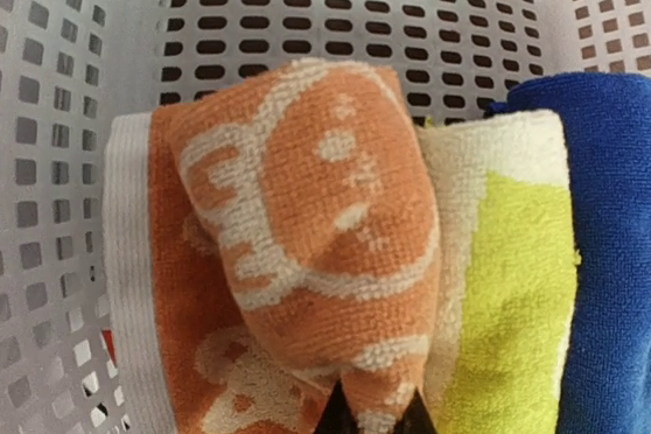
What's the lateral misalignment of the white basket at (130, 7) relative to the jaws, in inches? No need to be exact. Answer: Just about 4 inches to the left.
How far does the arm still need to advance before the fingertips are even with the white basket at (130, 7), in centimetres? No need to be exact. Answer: 7 centimetres forward.
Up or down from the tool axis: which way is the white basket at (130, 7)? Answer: It's up in the gripper's frame.
